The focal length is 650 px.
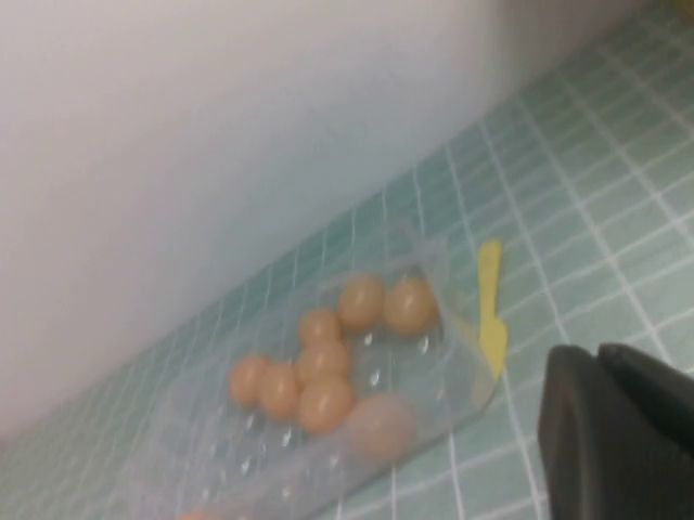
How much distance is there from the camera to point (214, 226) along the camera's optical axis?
81.6cm

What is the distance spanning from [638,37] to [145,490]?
60.5 cm

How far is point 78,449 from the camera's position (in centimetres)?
85.1

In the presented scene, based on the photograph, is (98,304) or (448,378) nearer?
(448,378)

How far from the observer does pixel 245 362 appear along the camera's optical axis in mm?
603

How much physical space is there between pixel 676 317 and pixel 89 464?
0.681 metres

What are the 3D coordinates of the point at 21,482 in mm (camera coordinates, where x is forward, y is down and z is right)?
(907, 297, -435)

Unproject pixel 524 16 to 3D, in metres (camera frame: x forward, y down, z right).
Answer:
(0.674, -0.256, 0.190)

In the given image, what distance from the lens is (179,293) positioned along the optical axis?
0.877 m

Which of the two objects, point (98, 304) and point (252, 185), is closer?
point (252, 185)

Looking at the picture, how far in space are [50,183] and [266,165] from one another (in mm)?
255

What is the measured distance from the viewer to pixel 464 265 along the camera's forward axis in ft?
1.822

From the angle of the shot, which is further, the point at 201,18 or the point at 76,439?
the point at 76,439

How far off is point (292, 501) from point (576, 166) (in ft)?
1.140

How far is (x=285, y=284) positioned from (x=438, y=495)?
0.417 metres

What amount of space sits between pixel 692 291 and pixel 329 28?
1.477ft

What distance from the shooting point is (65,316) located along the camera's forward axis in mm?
896

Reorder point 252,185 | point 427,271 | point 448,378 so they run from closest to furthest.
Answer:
1. point 448,378
2. point 427,271
3. point 252,185

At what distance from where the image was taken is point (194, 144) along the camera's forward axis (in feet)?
2.459

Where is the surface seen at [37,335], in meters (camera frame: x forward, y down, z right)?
(0.913, 0.094, -0.415)

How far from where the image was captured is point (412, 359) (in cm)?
50.0

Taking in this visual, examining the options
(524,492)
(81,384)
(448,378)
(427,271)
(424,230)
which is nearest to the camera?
(524,492)

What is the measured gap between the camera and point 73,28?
67.7 cm
